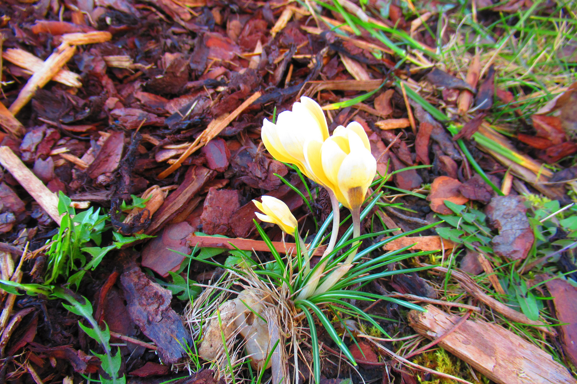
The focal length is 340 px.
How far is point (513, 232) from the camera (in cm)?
20.6
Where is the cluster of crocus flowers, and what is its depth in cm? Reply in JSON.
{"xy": [322, 167], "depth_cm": 13.7}
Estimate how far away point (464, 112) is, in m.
0.26
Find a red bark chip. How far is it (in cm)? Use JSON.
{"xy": [510, 227], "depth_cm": 20.9}
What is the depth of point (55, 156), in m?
0.23
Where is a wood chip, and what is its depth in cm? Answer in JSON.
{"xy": [245, 244], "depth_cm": 19.9}
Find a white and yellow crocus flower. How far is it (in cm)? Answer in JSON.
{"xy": [344, 163], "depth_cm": 12.8}
